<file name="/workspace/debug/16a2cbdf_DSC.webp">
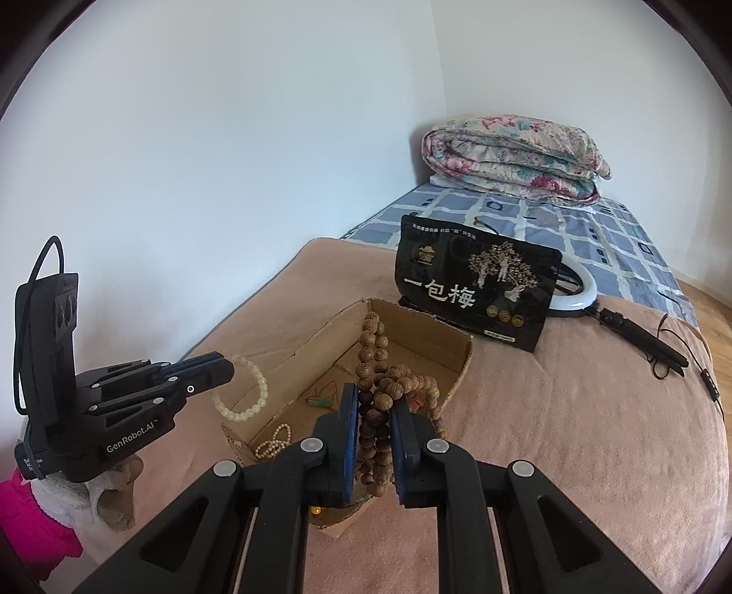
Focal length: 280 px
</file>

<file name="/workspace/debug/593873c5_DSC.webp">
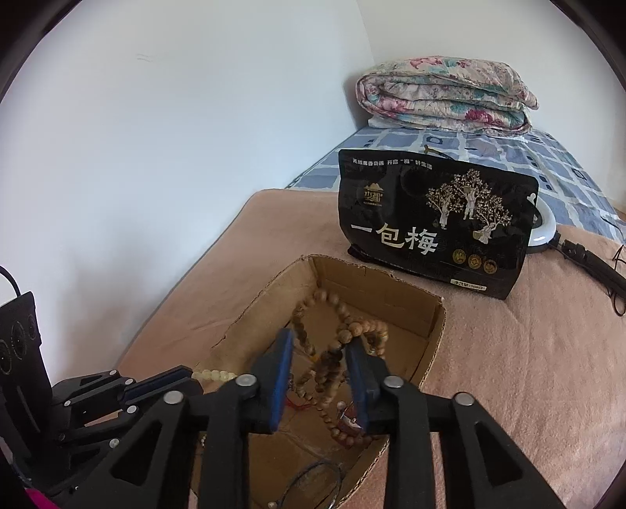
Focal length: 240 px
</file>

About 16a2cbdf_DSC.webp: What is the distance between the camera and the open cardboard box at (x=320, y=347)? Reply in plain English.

It's roughly 14.0in from the lens.

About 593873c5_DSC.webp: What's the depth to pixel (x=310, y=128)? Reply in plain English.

Looks like 25.9in.

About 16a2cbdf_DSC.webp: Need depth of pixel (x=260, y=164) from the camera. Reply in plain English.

It's roughly 18.5in from the lens.

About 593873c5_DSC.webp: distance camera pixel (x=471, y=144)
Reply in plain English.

23.3in, roughly.

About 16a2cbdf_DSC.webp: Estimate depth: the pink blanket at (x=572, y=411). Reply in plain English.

Its depth is about 10.6in.

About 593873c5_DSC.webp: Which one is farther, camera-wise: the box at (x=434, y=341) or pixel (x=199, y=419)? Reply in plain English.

The box at (x=434, y=341) is the more distant one.

